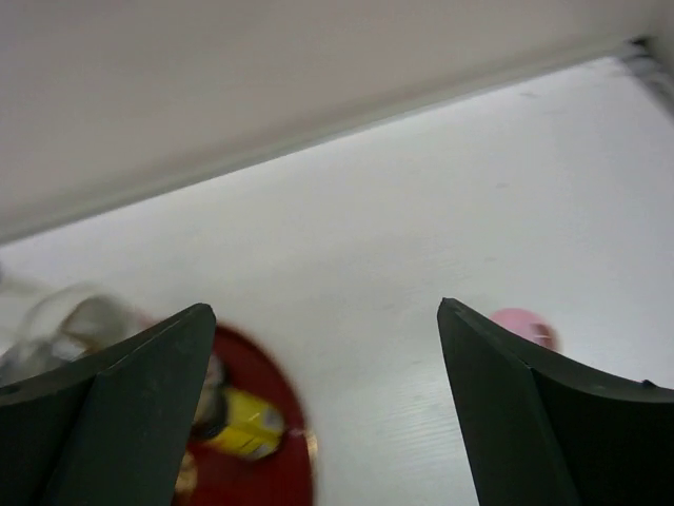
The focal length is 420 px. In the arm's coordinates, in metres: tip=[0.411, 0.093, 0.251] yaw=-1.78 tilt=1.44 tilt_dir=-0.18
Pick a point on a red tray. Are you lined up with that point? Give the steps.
Red tray: pixel (279, 480)
Going straight down, the gripper lands at: (403, 425)
Error right in the picture ≈ -0.103 m
Error up in the picture ≈ -0.037 m
Picture right, in the arm's axes = (cos(yaw), sin(yaw)) = (cos(-1.78), sin(-1.78)) = (-0.208, -0.978)
Picture up, in the arm's axes = (-sin(yaw), cos(yaw)) = (0.978, -0.208)
Move = error right × picture right + error up × picture up = -0.103 × (-0.208, -0.978) + (-0.037) × (0.978, -0.208) = (-0.015, 0.108) m
Goal = tip + move = (0.411, 0.093) + (-0.015, 0.108) = (0.396, 0.201) m
Length of the move = √((-0.015)² + 0.108²) = 0.109 m
Lined up (within 0.02 m)? 0.109 ≥ 0.02, so no
